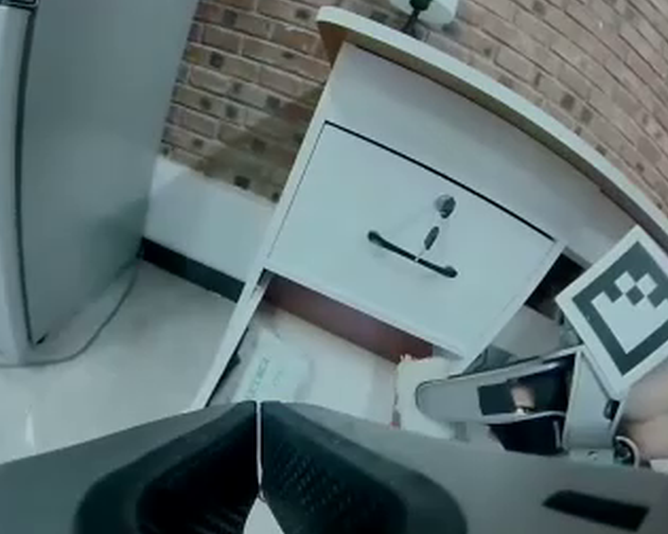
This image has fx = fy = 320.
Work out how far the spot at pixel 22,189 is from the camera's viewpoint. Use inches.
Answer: It's about 13.7 inches away.
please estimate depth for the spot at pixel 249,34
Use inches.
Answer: Close to 29.2 inches.
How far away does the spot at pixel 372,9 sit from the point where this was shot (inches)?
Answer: That's 28.5 inches.
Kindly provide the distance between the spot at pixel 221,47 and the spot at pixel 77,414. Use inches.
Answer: Somewhere around 40.8 inches.
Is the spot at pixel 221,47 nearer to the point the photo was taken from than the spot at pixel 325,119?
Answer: no
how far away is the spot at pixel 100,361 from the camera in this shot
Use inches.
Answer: It's roughly 26.0 inches from the lens.
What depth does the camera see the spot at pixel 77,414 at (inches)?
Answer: It's roughly 21.2 inches from the lens.
